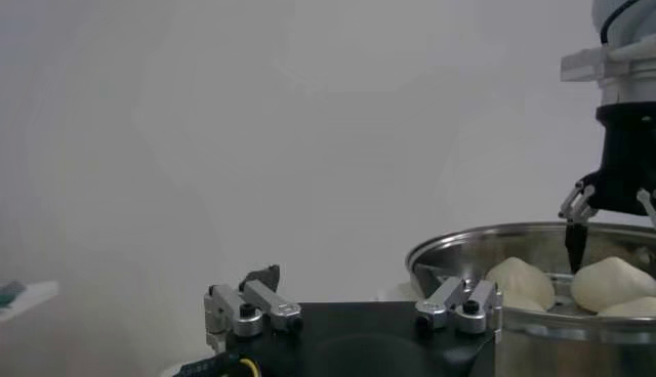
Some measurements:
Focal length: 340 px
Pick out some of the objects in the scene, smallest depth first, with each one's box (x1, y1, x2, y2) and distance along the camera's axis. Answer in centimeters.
1. metal steamer pot: [406, 222, 656, 377]; 22.4 cm
2. white steamed bun: [571, 257, 656, 311]; 35.1 cm
3. white steamed bun: [486, 257, 555, 310]; 38.7 cm

